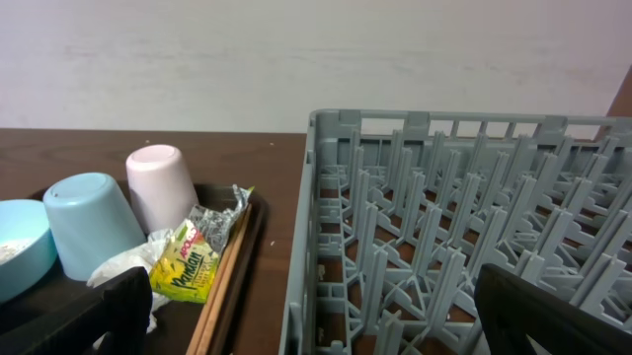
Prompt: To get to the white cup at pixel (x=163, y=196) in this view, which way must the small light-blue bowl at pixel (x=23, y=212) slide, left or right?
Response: right

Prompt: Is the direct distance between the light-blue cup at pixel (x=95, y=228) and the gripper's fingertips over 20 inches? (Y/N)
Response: N

